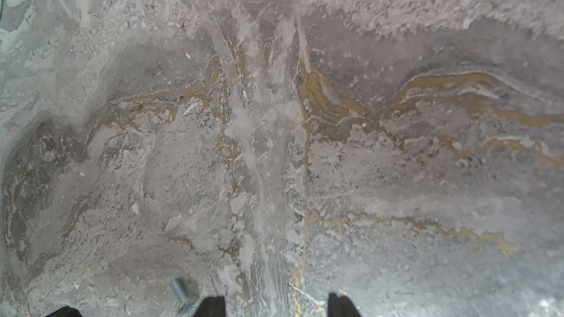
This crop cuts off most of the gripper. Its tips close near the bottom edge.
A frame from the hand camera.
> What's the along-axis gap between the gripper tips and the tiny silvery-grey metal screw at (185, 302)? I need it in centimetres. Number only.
5.4
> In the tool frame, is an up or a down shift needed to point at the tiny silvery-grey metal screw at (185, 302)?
down
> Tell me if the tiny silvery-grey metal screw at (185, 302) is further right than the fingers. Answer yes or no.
no
